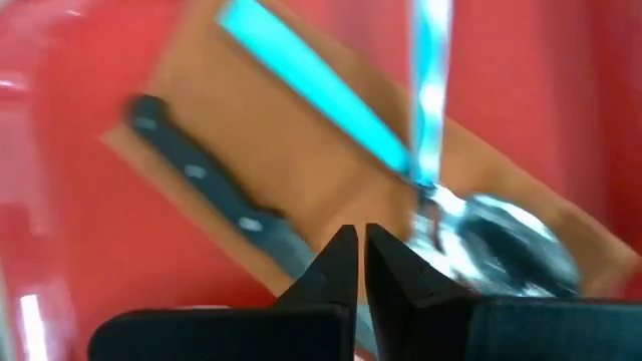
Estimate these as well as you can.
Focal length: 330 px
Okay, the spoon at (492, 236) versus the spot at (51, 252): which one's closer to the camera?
the spoon at (492, 236)

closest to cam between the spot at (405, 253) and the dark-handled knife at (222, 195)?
The spot at (405, 253) is closer.

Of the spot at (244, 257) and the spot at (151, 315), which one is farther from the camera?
the spot at (244, 257)

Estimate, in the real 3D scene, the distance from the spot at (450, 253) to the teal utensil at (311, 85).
They're about 9.4 cm apart.

